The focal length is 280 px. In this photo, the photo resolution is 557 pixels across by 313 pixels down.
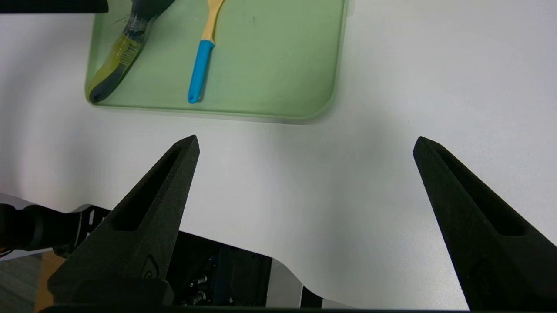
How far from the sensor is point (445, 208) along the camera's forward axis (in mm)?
93

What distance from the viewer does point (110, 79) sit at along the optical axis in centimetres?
38.1

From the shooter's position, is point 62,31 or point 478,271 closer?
point 478,271

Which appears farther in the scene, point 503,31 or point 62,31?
point 62,31

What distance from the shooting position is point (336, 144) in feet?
0.903

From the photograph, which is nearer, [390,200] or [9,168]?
[390,200]

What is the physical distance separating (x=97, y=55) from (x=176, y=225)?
0.448 meters

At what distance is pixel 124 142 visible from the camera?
0.393m

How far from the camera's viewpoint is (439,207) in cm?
9.7

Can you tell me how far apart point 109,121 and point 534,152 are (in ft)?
1.596

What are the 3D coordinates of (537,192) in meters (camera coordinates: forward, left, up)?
(0.212, -0.195, -0.026)

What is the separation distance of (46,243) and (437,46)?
687 millimetres

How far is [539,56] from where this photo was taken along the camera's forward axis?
217 millimetres

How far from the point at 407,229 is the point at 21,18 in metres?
0.729

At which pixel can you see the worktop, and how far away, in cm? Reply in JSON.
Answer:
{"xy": [370, 174], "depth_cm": 26.1}

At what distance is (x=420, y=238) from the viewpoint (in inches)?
9.52

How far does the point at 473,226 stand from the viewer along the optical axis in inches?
3.08

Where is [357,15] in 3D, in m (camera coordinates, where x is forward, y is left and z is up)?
(0.276, -0.075, 0.141)
